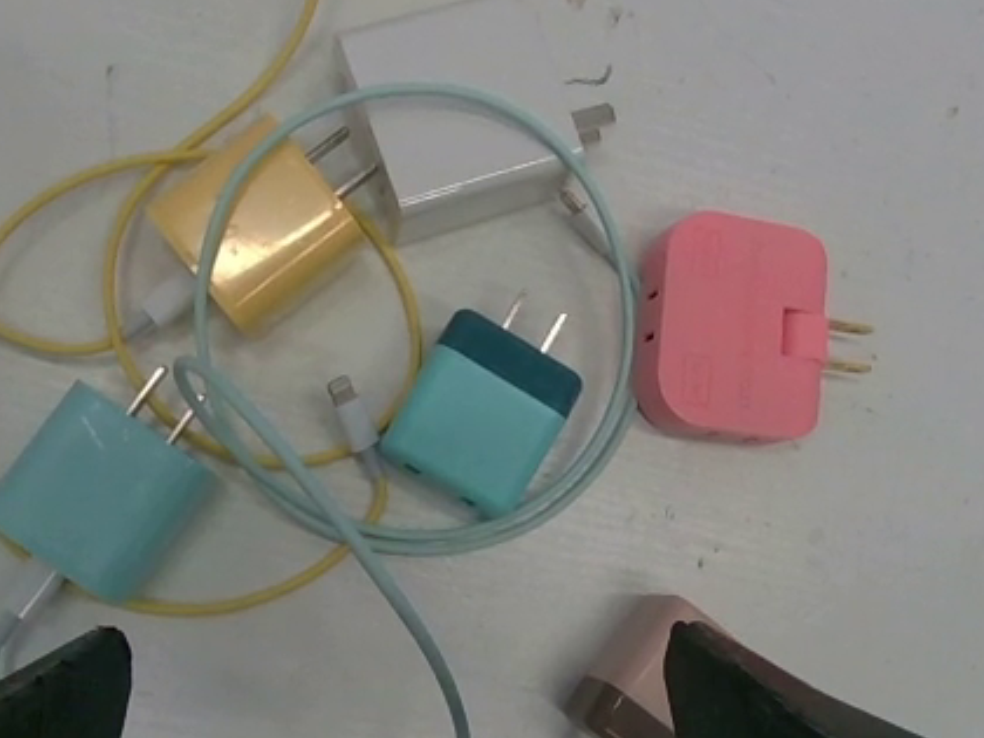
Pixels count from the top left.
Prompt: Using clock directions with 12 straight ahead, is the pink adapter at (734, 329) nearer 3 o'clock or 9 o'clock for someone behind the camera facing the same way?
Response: 3 o'clock

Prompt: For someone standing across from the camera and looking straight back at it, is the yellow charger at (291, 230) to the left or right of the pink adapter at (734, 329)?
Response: right

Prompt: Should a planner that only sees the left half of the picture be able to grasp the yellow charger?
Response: yes

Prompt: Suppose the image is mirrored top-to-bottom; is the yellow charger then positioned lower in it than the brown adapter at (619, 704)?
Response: yes

